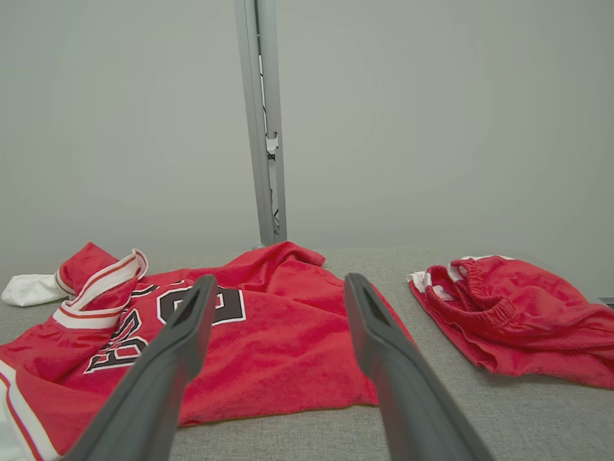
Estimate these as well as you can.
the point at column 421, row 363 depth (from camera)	3 inches
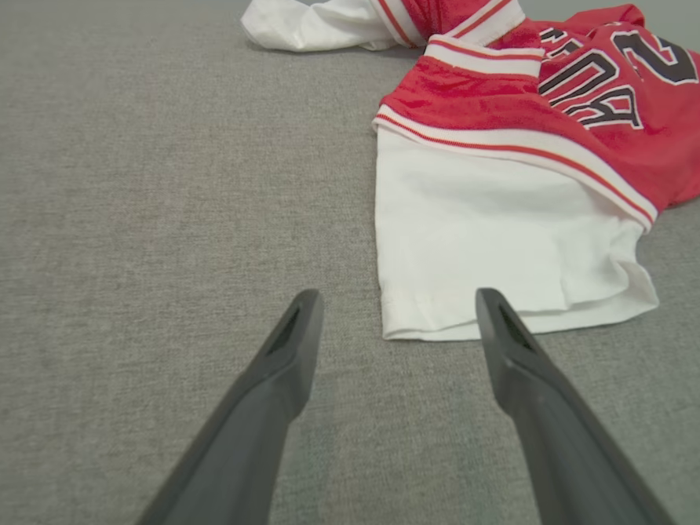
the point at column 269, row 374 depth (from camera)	3 inches
